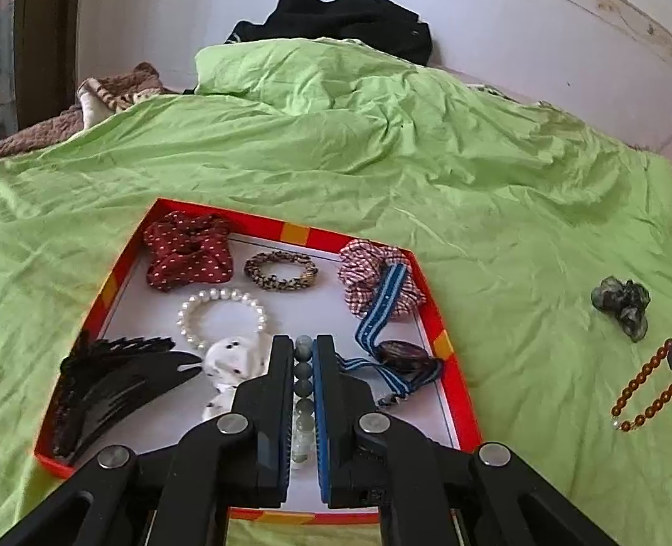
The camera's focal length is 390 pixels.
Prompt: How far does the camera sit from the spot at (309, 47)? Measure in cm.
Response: It's roughly 60.0 cm from the lens.

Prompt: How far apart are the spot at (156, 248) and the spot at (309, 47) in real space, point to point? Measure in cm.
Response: approx 50.6 cm

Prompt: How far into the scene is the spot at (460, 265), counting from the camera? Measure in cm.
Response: Depth: 45.1 cm.

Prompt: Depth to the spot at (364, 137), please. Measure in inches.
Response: I'd estimate 23.3 in.

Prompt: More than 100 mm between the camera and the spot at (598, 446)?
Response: Yes

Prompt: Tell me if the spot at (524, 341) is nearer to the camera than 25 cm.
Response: No

